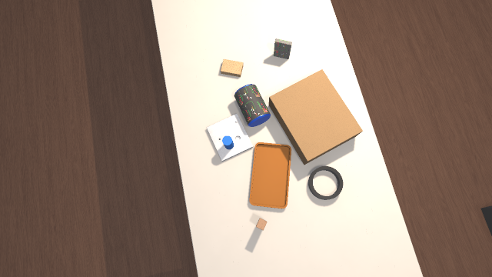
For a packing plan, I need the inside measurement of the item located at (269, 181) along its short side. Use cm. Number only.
10

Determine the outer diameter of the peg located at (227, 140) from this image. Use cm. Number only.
3

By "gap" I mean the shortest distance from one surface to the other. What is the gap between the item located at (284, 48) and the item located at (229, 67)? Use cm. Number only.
10

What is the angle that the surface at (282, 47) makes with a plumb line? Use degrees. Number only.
1

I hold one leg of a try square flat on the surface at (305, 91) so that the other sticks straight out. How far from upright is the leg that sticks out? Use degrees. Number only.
0

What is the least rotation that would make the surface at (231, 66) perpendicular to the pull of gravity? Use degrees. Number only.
0

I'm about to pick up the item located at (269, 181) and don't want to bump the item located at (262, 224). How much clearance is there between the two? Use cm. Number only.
3

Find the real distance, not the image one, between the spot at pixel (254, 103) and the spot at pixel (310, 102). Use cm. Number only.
16

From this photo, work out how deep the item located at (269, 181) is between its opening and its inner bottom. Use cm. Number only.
1

